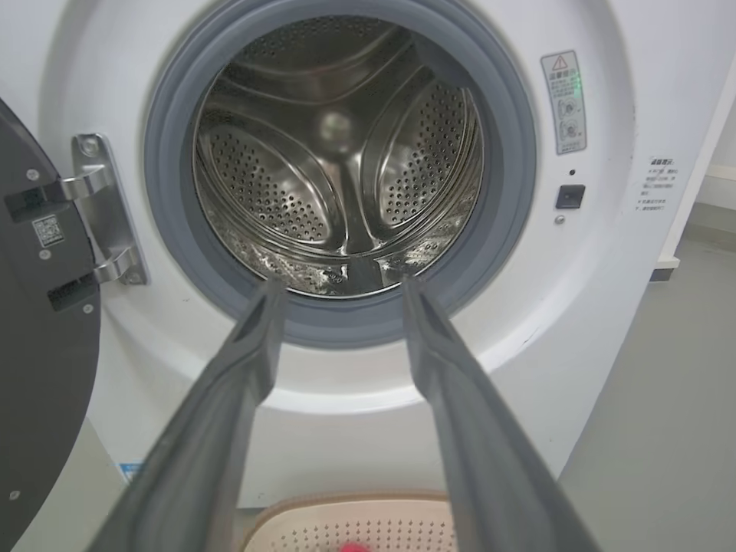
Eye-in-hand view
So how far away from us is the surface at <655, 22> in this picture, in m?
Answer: 0.266 m
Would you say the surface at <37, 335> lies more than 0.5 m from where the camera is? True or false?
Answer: False
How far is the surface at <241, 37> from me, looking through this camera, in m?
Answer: 0.268 m
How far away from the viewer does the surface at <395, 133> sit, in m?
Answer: 0.728 m
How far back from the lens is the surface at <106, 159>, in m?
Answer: 0.303 m
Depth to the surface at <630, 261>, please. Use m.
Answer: 0.372 m
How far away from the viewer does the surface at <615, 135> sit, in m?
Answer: 0.318 m
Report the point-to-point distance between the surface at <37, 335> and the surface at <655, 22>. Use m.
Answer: 0.522 m
